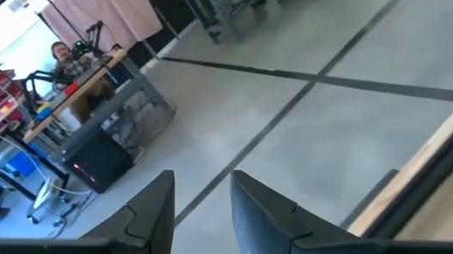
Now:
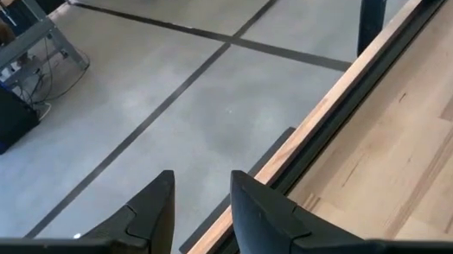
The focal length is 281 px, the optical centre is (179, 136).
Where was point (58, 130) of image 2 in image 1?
[150, 171]
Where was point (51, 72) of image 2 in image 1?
[143, 119]
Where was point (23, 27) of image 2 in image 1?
[122, 83]
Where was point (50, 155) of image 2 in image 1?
hidden
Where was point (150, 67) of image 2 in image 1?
[234, 110]
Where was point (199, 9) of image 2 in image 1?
[279, 51]
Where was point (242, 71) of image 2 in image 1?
[331, 109]
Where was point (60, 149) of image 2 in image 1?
hidden
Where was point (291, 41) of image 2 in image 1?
[387, 74]
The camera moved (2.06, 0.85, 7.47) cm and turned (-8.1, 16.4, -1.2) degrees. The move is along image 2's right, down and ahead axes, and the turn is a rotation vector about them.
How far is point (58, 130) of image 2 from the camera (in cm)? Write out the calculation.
Same point in image 1: (150, 171)
Lens distortion: small
Without the rotation = (150, 171) rotated by (8.1, -16.4, 1.2) degrees = (64, 130)
Shift in x = 64 − 58 = 6 px, too small to triangulate
Depth by eye ≈ 228.3 cm
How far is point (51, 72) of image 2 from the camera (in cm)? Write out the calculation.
Same point in image 1: (143, 119)
Lens distortion: small
Without the rotation = (143, 119) rotated by (8.1, -16.4, 1.2) degrees = (55, 73)
Shift in x = 55 − 51 = 4 px, too small to triangulate
Depth by eye ≈ 304.7 cm
